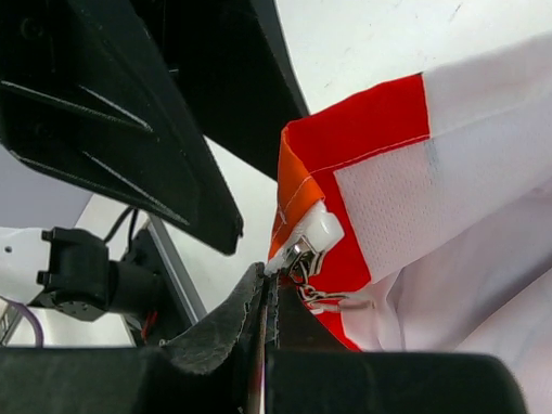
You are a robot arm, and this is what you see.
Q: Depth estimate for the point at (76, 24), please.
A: 0.103 m
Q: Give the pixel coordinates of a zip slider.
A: (304, 246)
